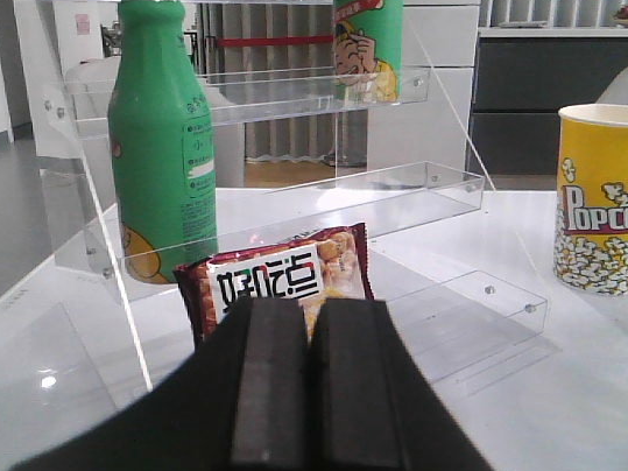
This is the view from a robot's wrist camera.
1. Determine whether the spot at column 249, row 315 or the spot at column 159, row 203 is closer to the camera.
the spot at column 249, row 315
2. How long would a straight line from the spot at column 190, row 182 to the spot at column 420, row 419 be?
30.9 cm
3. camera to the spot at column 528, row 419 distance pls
41.1 cm
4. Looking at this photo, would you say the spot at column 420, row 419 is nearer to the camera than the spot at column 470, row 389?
yes
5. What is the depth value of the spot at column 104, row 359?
48.1 cm
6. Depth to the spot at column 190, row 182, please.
36.8 cm
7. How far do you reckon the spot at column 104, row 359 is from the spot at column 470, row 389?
29.5 cm
